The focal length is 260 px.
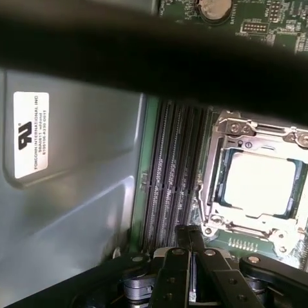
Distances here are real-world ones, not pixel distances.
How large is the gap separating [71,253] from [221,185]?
10.7 centimetres

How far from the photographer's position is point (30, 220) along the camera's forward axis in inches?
4.03

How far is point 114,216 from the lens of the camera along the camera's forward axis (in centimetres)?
19.4

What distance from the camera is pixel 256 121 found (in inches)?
6.61

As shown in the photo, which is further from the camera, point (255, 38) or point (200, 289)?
point (255, 38)

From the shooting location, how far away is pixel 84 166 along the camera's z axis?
0.133 meters

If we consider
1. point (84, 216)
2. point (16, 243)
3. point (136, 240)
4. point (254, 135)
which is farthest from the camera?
point (136, 240)

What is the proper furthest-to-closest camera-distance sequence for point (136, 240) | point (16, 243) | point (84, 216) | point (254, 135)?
point (136, 240)
point (254, 135)
point (84, 216)
point (16, 243)

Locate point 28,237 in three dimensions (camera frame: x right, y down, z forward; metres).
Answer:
(-0.051, 0.034, 0.105)

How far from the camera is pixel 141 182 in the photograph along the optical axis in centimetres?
20.6

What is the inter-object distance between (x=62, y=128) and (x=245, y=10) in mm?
141

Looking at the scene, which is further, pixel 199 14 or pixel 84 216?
pixel 199 14

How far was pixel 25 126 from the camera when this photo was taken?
92 mm

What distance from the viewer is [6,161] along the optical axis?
0.282 ft

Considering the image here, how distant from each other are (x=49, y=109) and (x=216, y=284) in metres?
0.089

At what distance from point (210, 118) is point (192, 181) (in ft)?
0.161

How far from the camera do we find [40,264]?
118 mm

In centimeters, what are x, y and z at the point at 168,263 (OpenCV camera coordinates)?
(0.6, 4.4, 10.1)

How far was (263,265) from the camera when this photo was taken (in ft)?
0.326

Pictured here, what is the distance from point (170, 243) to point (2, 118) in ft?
0.527

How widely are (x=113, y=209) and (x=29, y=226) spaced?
8.7cm

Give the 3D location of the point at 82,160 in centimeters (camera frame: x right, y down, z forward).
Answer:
(-3.6, 0.3, 12.9)

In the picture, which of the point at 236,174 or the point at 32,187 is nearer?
the point at 32,187
